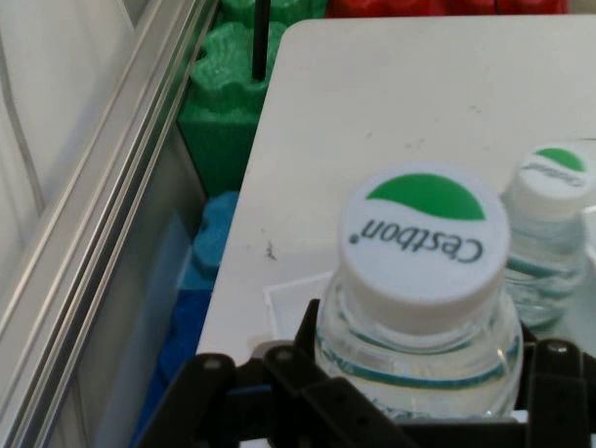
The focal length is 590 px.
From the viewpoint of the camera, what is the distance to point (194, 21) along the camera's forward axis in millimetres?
720

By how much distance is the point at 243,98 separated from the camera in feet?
2.240

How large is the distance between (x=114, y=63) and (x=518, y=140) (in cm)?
45.7

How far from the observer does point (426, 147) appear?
517 millimetres

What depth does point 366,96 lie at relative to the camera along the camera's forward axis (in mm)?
563

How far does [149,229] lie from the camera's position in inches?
32.36

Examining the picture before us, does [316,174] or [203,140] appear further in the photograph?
[203,140]

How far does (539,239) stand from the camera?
10.73 inches

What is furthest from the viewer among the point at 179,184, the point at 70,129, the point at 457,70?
the point at 179,184

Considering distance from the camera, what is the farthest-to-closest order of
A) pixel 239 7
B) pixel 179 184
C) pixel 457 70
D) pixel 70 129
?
1. pixel 179 184
2. pixel 239 7
3. pixel 70 129
4. pixel 457 70

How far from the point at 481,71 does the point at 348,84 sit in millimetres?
124

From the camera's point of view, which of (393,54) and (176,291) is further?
(176,291)

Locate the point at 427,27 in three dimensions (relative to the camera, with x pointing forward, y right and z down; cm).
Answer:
(60.6, 13.2, -20.0)

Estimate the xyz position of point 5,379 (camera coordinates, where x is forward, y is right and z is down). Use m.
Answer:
(0.459, -0.226, 0.120)

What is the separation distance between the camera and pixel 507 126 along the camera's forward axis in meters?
0.517

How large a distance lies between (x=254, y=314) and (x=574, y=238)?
0.244 metres

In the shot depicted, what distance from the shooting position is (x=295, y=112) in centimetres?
56.5

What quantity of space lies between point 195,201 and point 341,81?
0.462 m

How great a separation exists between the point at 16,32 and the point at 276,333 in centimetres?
37.5

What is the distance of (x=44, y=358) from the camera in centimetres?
47.1

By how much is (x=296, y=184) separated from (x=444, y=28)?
23.7cm

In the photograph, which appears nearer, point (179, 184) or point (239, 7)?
point (239, 7)

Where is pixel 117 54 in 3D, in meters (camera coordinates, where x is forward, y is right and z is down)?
(0.698, -0.212, -0.200)
